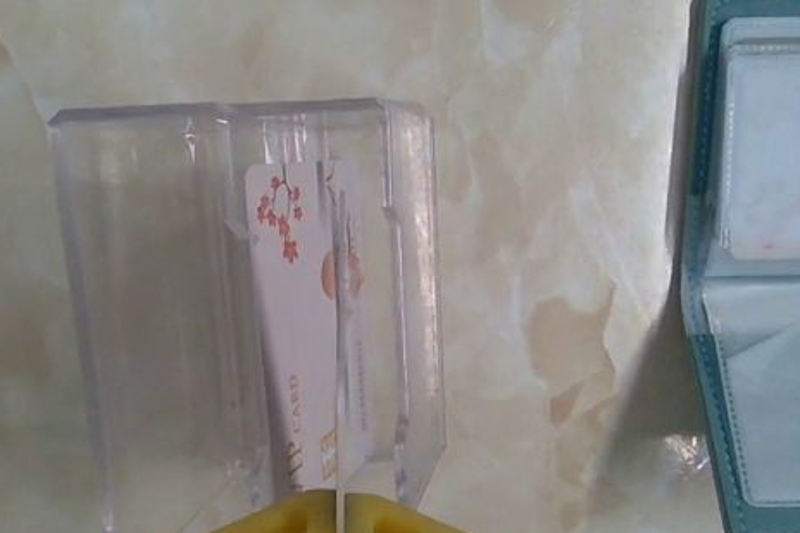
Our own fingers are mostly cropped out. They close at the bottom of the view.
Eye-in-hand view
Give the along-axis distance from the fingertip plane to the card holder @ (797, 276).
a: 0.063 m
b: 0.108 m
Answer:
b
